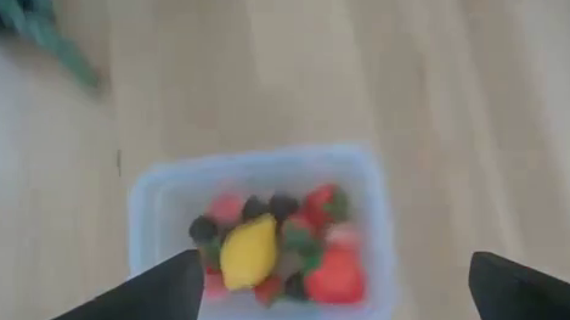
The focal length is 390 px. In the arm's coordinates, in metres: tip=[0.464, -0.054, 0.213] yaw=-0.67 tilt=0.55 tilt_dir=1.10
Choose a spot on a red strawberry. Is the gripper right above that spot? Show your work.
Red strawberry: at (336, 278)
Where the gripper would land: (338, 283)
Offset right in the image ≈ -0.002 m
Offset up in the image ≈ 0.005 m
Image right, in the arm's axes = (cos(yaw), sin(yaw)) = (cos(-0.67), sin(-0.67)) = (0.784, -0.621)
Image up, in the arm's axes = (-sin(yaw), cos(yaw)) = (0.621, 0.784)
Move = offset right × image right + offset up × image up = -0.002 × (0.784, -0.621) + 0.005 × (0.621, 0.784) = (0.002, 0.005) m
Target = tip + move = (0.464, -0.054) + (0.002, 0.005) = (0.466, -0.049) m
Length of the move = √(0.002² + 0.005²) = 0.005 m
Lined up (within 0.02 m)? 0.005 < 0.02, so yes
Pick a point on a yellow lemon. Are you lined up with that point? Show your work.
Yellow lemon: at (249, 250)
Where the gripper would land: (338, 283)
Offset right in the image ≈ -0.067 m
Offset up in the image ≈ 0.025 m
Image right, in the arm's axes = (cos(yaw), sin(yaw)) = (cos(-0.67), sin(-0.67)) = (0.784, -0.621)
Image up, in the arm's axes = (-sin(yaw), cos(yaw)) = (0.621, 0.784)
Move = offset right × image right + offset up × image up = -0.067 × (0.784, -0.621) + 0.025 × (0.621, 0.784) = (-0.037, 0.061) m
Target = tip + move = (0.464, -0.054) + (-0.037, 0.061) = (0.427, 0.007) m
Length of the move = √((-0.037)² + 0.061²) = 0.071 m
Lined up (within 0.02 m)? 0.071 ≥ 0.02, so no
